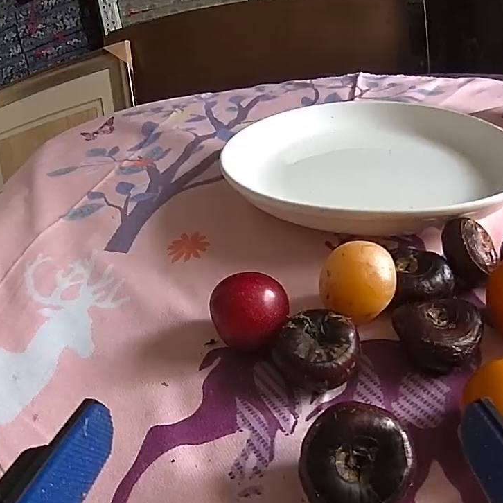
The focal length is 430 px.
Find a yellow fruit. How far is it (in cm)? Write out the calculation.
Location: (359, 271)
Edge pixels: (340, 313), (377, 244)
Size in pixels = √((377 − 340)² + (313 − 244)²) = 78 px
Physical size ≈ 3.8 cm
Distance from the camera = focal length × physical size ÷ size in pixels = 430 × 3.8 ÷ 78 = 20.9 cm
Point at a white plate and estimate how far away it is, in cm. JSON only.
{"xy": [362, 168], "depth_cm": 36.0}
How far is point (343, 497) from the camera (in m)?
0.13
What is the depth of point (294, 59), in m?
1.10
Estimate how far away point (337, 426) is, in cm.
14.0
